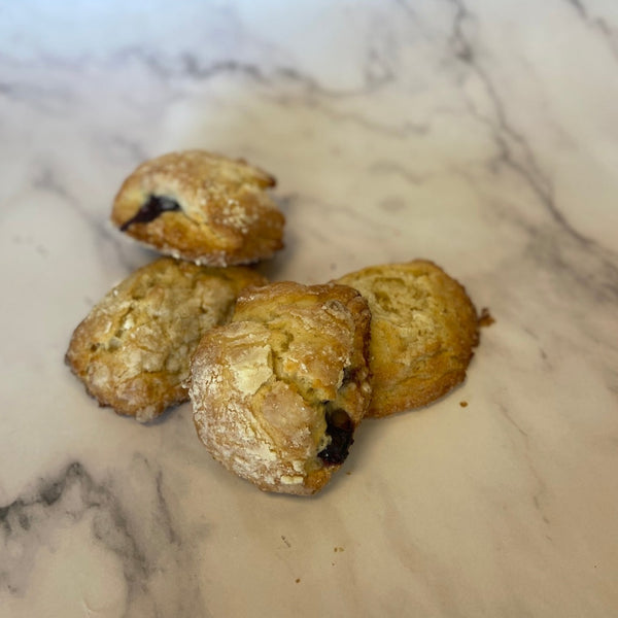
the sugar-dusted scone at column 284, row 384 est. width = 7.0 centimeters
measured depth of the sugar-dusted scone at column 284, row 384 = 38.3 centimeters
